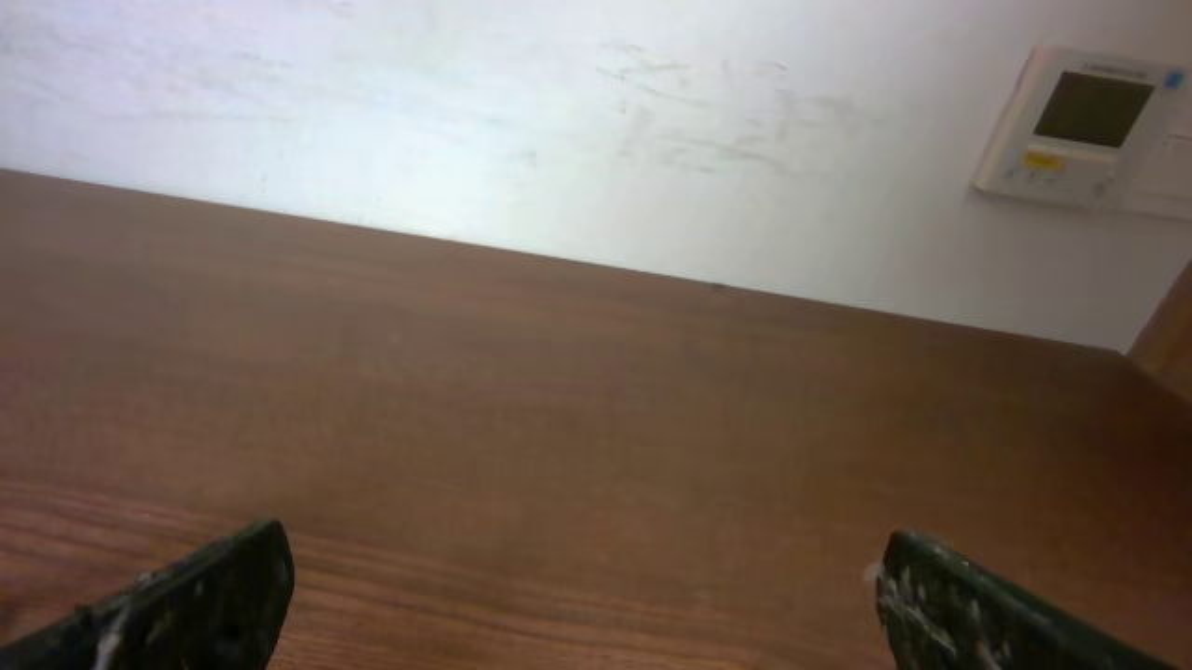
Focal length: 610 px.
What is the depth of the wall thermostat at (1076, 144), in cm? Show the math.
Actual size ~ 12.8 cm
Edge pixels: (1067, 203), (1092, 54)
Size in the image = sqrt((1092 - 1067)**2 + (203 - 54)**2) = 151 px
Distance = focal length * actual size / size in the image = 610 * 12.8 / 151 = 51.7 cm
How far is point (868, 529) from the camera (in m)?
0.353
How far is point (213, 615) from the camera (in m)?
0.075
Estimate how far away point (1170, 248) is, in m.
0.588
